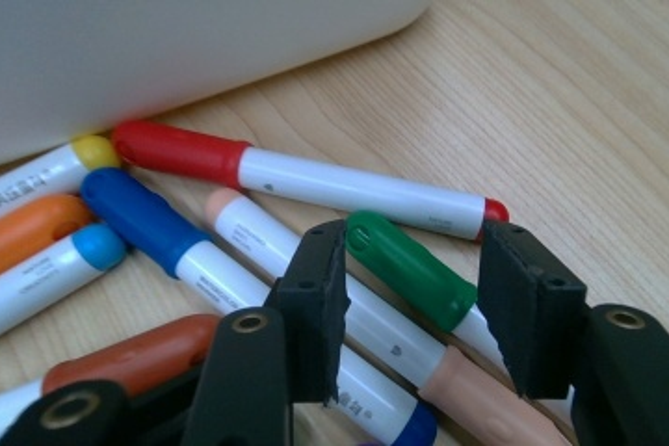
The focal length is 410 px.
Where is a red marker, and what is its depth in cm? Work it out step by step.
Position in the image: (160, 147)
Edges: (305, 201), (313, 161)
Apparent span = √((313 − 305)² + (201 − 161)²) = 41 px
Physical span ≈ 1.4 cm
Distance = focal length × physical span / apparent span = 410 × 1.4 / 41 = 14.0 cm
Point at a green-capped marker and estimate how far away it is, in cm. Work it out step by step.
Position in the image: (437, 292)
Edges: (347, 222), (465, 313)
Apparent span = √((465 − 347)² + (313 − 222)²) = 149 px
Physical span ≈ 4.6 cm
Distance = focal length × physical span / apparent span = 410 × 4.6 / 149 = 12.7 cm
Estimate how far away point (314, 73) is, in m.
0.163
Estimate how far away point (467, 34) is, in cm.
17.3
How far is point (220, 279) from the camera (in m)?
0.117
